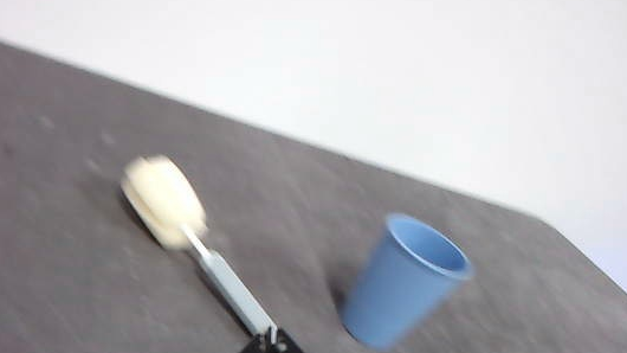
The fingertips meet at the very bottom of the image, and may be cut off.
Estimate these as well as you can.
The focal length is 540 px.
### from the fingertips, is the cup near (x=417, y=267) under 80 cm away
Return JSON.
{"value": true}

